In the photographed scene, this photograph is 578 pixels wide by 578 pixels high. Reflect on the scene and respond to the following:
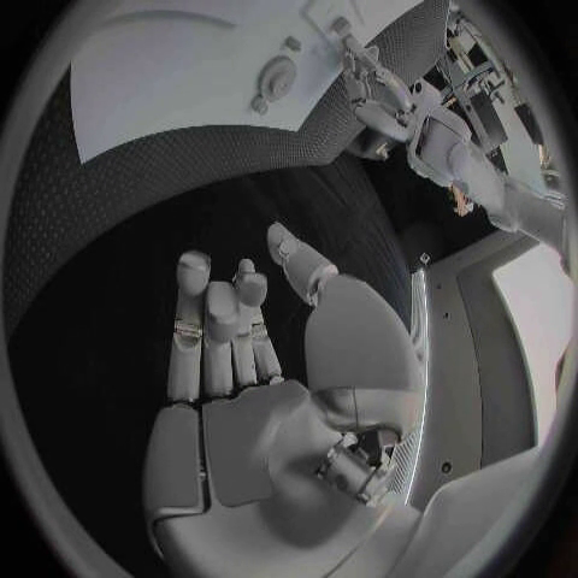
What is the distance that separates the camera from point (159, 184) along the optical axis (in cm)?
18.3

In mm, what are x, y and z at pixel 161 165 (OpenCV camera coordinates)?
(-169, -136, 161)

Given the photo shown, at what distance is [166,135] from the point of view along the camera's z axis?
0.13 meters

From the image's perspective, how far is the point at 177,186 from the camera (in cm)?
21.6

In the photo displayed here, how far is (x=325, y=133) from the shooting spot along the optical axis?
1.347 feet

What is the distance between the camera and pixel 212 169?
0.25m

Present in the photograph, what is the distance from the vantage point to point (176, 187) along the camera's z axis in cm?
21.5

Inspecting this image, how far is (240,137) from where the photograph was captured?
23.4cm

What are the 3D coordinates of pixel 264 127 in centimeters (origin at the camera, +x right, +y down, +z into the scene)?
(-3.7, -24.0, 24.4)

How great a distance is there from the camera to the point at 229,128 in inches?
7.78

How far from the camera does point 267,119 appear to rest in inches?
9.11
